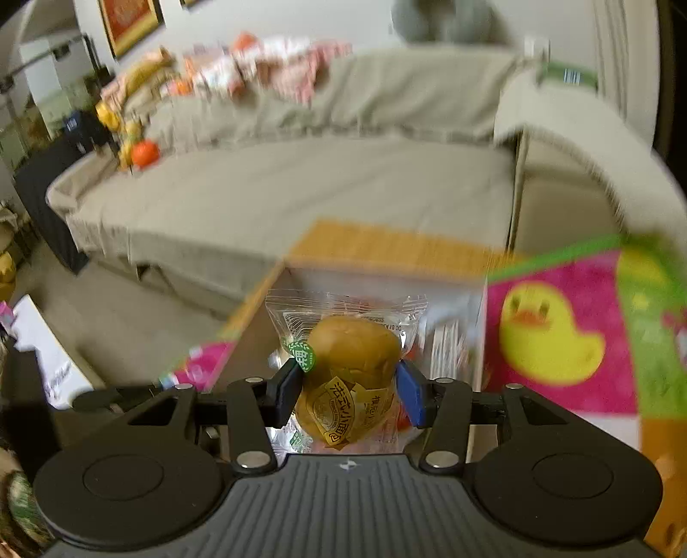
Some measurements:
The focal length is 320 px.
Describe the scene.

A black gripper with blue pads holds a clear plastic package with a round golden-brown item inside, above an open box of assorted things. A colorful mat with a yellow duck on a pink square is on the right. Behind them is a beige sofa with some cloths draped over its back.

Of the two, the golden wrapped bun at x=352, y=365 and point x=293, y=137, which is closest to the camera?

The golden wrapped bun at x=352, y=365.

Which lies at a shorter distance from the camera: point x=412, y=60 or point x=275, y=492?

Point x=275, y=492.

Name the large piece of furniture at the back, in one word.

Sofa

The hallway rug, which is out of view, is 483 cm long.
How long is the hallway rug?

The hallway rug is 483 cm long.

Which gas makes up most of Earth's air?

Nitrogen

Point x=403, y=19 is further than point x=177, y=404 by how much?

Roughly 64.4 centimeters.

